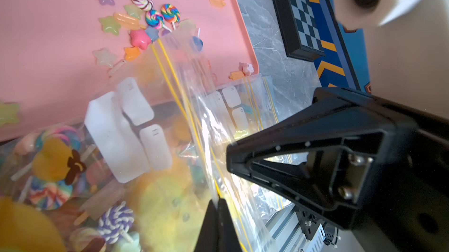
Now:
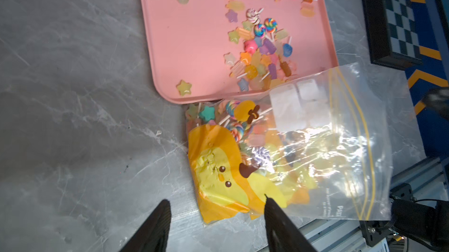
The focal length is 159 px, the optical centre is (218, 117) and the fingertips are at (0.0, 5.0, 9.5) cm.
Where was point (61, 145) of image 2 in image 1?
out of view
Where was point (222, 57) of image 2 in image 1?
[91, 54]
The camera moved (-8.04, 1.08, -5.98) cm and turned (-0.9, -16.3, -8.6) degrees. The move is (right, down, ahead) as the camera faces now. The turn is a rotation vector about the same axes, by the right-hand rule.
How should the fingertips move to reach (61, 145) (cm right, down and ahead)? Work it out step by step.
Match in image 1: out of view, so can't triangulate
Estimated depth ≈ 17.9 cm
Right of the camera ≈ -17.7 cm
Down from the camera ≈ 2.9 cm
From the fingertips = (right, down, depth) − fingertips = (-17.7, 2.9, 17.9) − (0.0, 5.0, 9.5) = (-17.7, -2.1, 8.4) cm
Between the fingers? no
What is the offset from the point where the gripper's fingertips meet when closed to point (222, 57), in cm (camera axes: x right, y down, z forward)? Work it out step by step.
Match in image 1: (91, 54)
Lens distortion: small
Corrected for the turn = (91, 54) rotated by (0.9, 16.3, 8.6) degrees = (161, 48)
Disparity in x = 161 − 222 = -61 px
Pixels from centre = 161 − 218 = -57 px
Depth = (focal length × move right − pixels from centre × move ahead) / disparity = (159 × (-8.04) − (-57) × (-5.98)) / (-61) = (-1278.36 − 340.86) / (-61) = -1619.22 / (-61) = 26.5 cm
Right of the camera ≈ 0.7 cm
Down from the camera ≈ -9.4 cm
From the fingertips = (right, down, depth) − fingertips = (0.7, -9.4, 26.5) − (0.0, 5.0, 9.5) = (0.7, -14.4, 17.0) cm
Between the fingers? no
